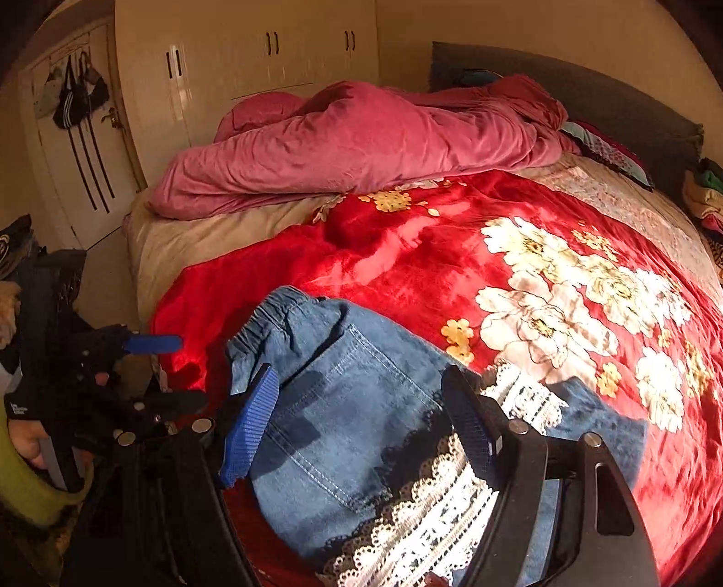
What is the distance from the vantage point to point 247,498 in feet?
0.52

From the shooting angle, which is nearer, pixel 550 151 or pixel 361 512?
pixel 361 512

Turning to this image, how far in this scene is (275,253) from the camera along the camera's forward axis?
34.8 centimetres

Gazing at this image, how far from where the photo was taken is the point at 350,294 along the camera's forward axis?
0.982 feet

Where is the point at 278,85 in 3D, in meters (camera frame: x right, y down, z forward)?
(-0.666, -1.683, 1.740)

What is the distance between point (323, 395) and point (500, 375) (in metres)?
0.12

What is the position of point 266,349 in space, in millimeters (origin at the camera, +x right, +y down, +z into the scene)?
(-69, 40, 191)

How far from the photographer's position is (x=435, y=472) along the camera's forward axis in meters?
0.14

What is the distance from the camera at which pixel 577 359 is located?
0.21m

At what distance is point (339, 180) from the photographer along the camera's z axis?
1.534ft

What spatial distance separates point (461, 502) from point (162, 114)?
2.29m

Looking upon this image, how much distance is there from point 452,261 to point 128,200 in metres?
2.74

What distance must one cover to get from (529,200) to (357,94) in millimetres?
381

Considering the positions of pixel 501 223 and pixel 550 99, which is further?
pixel 550 99

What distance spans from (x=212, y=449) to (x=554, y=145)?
1.24 meters

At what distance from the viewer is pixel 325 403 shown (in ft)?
0.60

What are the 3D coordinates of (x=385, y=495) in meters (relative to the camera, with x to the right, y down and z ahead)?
(0.016, 0.130, 0.146)

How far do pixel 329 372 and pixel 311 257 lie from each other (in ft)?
0.61

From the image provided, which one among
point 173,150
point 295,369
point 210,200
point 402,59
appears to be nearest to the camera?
point 295,369

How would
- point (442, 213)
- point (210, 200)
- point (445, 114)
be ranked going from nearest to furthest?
point (442, 213), point (210, 200), point (445, 114)

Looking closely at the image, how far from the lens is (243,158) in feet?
1.36

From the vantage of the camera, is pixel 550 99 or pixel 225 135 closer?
pixel 225 135

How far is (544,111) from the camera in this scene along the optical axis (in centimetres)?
94.1
